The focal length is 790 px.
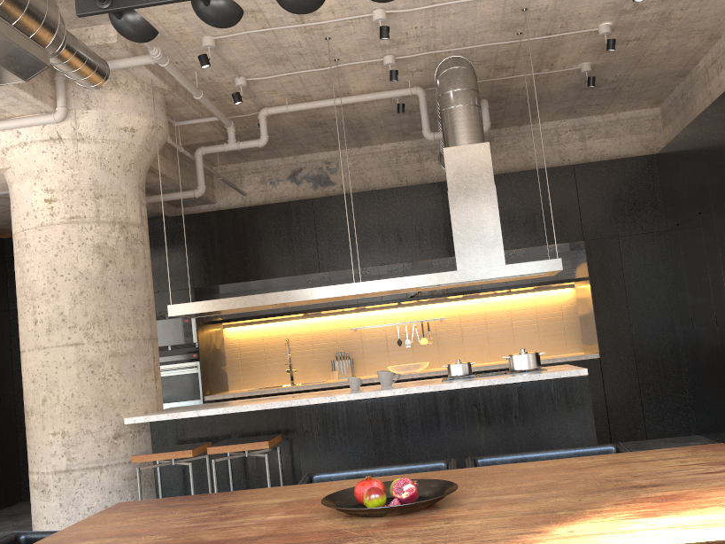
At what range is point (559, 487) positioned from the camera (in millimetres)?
2484

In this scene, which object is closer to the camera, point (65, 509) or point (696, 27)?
point (65, 509)

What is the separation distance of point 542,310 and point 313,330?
9.18ft

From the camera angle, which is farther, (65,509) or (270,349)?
(270,349)

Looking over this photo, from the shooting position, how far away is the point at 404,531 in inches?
84.3

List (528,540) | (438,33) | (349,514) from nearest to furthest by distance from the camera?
(528,540) < (349,514) < (438,33)

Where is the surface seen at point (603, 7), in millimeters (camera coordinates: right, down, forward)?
(1952, -2142, 6338)

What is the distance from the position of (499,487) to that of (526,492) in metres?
0.14

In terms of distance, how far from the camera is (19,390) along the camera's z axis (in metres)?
9.03

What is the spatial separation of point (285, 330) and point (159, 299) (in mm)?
1633

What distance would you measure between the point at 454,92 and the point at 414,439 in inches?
108

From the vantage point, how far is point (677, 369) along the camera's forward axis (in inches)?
324

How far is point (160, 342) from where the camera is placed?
8898 mm

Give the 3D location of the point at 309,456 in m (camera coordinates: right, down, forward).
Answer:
(-0.39, 1.37, 5.85)

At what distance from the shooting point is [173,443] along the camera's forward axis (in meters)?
6.31

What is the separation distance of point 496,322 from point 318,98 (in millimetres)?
3524

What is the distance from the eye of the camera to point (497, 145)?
9.69 metres

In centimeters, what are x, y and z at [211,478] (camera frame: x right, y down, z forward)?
(-115, 157, 598)

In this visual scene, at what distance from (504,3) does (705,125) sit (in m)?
2.22

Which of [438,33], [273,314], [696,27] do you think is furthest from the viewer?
[273,314]

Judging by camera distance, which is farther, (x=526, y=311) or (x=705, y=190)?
(x=526, y=311)

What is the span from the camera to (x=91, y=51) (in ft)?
17.6

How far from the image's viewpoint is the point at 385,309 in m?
9.65
